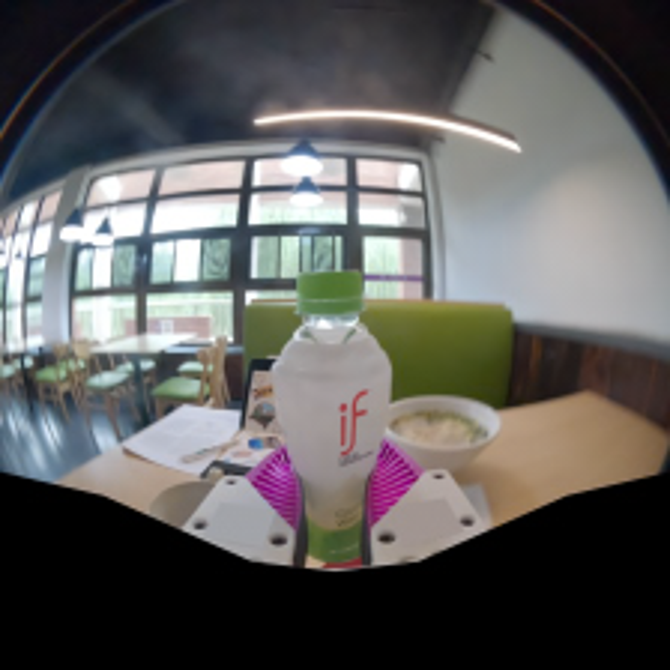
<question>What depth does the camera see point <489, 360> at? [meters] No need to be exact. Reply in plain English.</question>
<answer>It's roughly 1.1 m from the lens.</answer>
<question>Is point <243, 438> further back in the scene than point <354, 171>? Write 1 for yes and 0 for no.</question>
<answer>0</answer>
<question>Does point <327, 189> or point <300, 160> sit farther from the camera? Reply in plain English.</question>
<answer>Looks like point <327, 189>.</answer>
